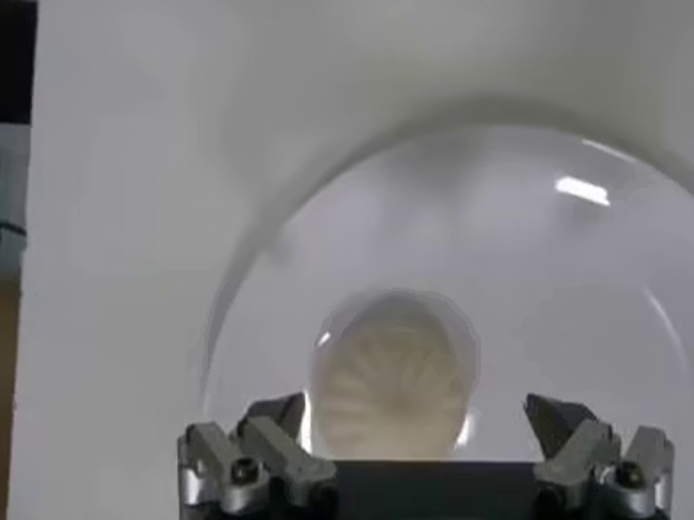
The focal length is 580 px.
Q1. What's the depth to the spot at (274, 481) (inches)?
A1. Approximately 6.1 inches

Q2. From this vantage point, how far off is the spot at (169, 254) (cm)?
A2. Approximately 32.8 centimeters

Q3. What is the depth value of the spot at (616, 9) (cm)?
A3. Approximately 32.4 centimeters

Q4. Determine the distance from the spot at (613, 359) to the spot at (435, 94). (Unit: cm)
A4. Approximately 17.9 centimeters

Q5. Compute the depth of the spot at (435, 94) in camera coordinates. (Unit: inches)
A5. Approximately 12.8 inches

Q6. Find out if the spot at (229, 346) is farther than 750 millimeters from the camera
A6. No

